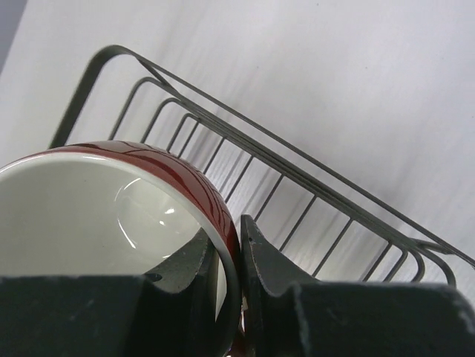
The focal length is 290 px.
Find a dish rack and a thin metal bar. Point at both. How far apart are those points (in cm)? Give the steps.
Dish rack: pixel (292, 187), depth ~ 24.6 cm
Thin metal bar: pixel (309, 206), depth ~ 23.9 cm
Gap across the image ~ 1.9 cm
Depth gap = 24.6 - 23.9 = 0.7 cm
Straight-line distance = sqrt(gap across the image**2 + depth gap**2) = sqrt(1.9**2 + 0.7**2) = 2.0 cm
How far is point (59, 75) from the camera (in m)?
0.366
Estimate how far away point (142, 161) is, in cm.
10.2
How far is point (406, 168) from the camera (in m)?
0.215
